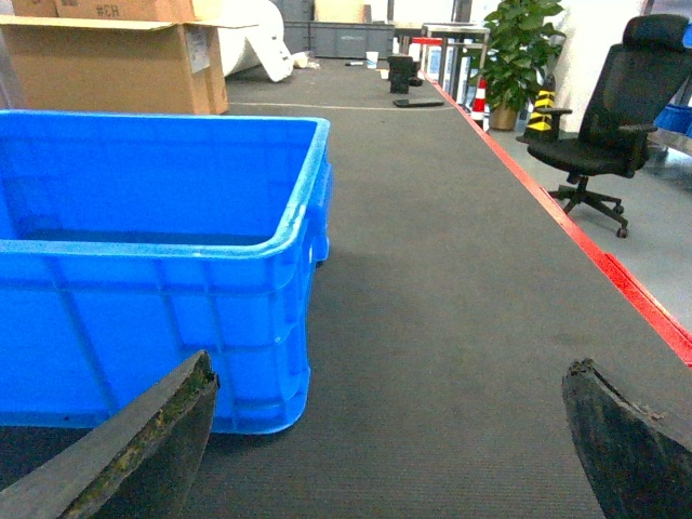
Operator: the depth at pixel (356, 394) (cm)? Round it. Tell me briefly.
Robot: The distance between the lens and pixel (356, 394) is 37 cm.
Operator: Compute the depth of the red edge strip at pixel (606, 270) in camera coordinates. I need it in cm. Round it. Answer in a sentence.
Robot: Seen from the camera, the red edge strip at pixel (606, 270) lies at a depth of 56 cm.
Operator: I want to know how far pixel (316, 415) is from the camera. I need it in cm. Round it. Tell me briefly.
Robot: Pixel (316, 415) lies at roughly 35 cm from the camera.
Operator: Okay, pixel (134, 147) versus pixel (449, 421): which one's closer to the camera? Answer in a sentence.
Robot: Between pixel (134, 147) and pixel (449, 421), the one more in the foreground is pixel (449, 421).
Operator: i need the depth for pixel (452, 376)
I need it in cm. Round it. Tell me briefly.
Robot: Pixel (452, 376) lies at roughly 39 cm from the camera.
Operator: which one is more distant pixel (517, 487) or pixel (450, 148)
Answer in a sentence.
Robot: From the camera's viewpoint, the farther of pixel (517, 487) and pixel (450, 148) is pixel (450, 148).
